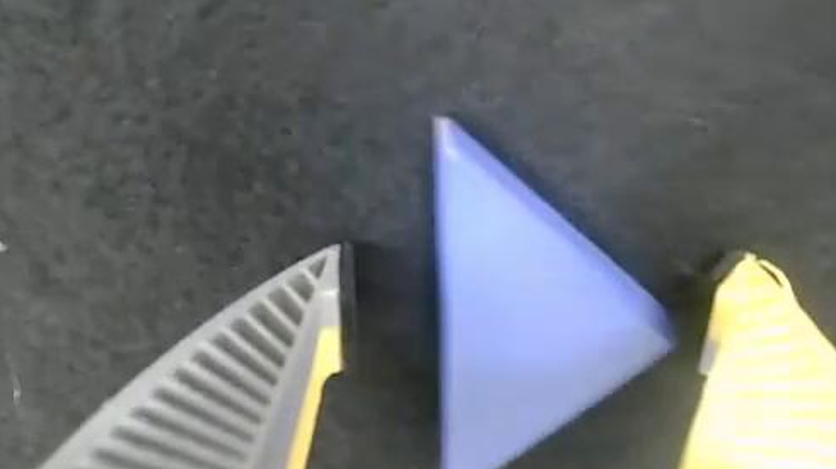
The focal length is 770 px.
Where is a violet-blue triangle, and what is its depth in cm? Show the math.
Position in the image: (528, 314)
Edge pixels: (438, 309), (659, 303)
Size in the image = sqrt((659 - 438)**2 + (309 - 303)**2) = 221 px
Physical size ~ 3.3 cm
Depth = focal length * physical size / size in the image = 770 * 3.3 / 221 = 11.5 cm
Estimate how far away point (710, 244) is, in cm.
11.2
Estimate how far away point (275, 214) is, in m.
0.11
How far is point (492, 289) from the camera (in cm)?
11.4
